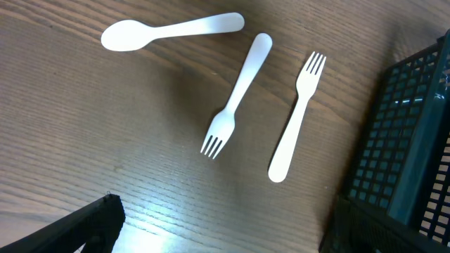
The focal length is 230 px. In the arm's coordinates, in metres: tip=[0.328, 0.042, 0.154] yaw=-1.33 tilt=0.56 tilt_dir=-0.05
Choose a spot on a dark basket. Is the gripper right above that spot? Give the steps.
Dark basket: pixel (397, 179)
Going straight down, the gripper lands at: (199, 167)
Gap right in the picture ≈ 0.177 m
Gap up in the picture ≈ -0.004 m
Picture right, in the arm's axes = (cos(yaw), sin(yaw)) = (cos(-1.33), sin(-1.33)) = (0.238, -0.971)
Picture up, in the arm's axes = (-sin(yaw), cos(yaw)) = (0.971, 0.238)
Move = gap right * picture right + gap up * picture up = 0.177 * (0.238, -0.971) + (-0.004) * (0.971, 0.238) = (0.038, -0.173) m
Goal = tip + move = (0.328, 0.042) + (0.038, -0.173) = (0.366, -0.131) m
Length of the move = sqrt(0.038^2 + (-0.173)^2) = 0.177 m
Lined up (within 0.02 m)? 0.177 >= 0.02, so no
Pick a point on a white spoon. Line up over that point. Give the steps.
White spoon: pixel (127, 36)
Going straight down, the gripper lands at: (199, 167)
Gap right in the picture ≈ -0.081 m
Gap up in the picture ≈ 0.143 m
Picture right, in the arm's axes = (cos(yaw), sin(yaw)) = (cos(-1.33), sin(-1.33)) = (0.238, -0.971)
Picture up, in the arm's axes = (-sin(yaw), cos(yaw)) = (0.971, 0.238)
Move = gap right * picture right + gap up * picture up = -0.081 * (0.238, -0.971) + 0.143 * (0.971, 0.238) = (0.120, 0.113) m
Goal = tip + move = (0.328, 0.042) + (0.120, 0.113) = (0.448, 0.155) m
Length of the move = sqrt(0.120^2 + 0.113^2) = 0.165 m
Lined up before moving (within 0.02 m)? 0.165 >= 0.02, so no
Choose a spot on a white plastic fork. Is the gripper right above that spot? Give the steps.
White plastic fork: pixel (311, 70)
Going straight down, the gripper lands at: (199, 167)
Gap right in the picture ≈ 0.136 m
Gap up in the picture ≈ 0.119 m
Picture right, in the arm's axes = (cos(yaw), sin(yaw)) = (cos(-1.33), sin(-1.33)) = (0.238, -0.971)
Picture up, in the arm's axes = (-sin(yaw), cos(yaw)) = (0.971, 0.238)
Move = gap right * picture right + gap up * picture up = 0.136 * (0.238, -0.971) + 0.119 * (0.971, 0.238) = (0.148, -0.104) m
Goal = tip + move = (0.328, 0.042) + (0.148, -0.104) = (0.476, -0.062) m
Length of the move = sqrt(0.148^2 + (-0.104)^2) = 0.181 m
Lined up (within 0.02 m)? 0.181 >= 0.02, so no
